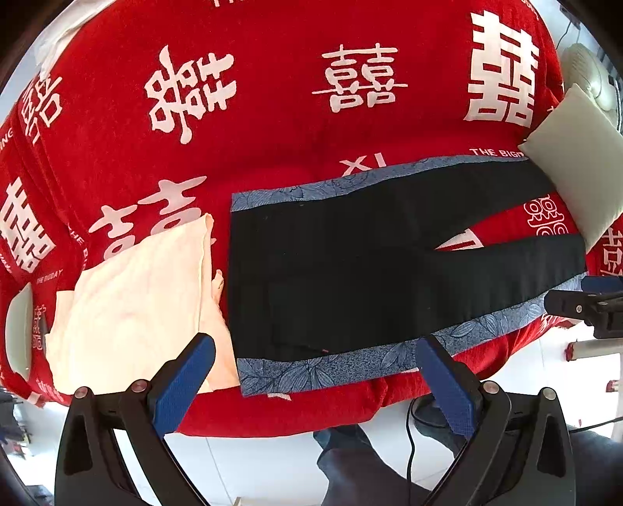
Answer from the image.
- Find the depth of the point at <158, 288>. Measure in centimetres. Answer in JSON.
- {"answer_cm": 39}
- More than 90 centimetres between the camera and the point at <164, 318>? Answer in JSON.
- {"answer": false}
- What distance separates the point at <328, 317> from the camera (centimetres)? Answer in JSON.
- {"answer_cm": 34}
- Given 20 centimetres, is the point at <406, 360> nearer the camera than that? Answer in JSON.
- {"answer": false}
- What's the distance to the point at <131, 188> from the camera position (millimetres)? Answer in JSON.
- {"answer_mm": 425}
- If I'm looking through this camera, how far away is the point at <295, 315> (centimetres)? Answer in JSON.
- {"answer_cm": 35}
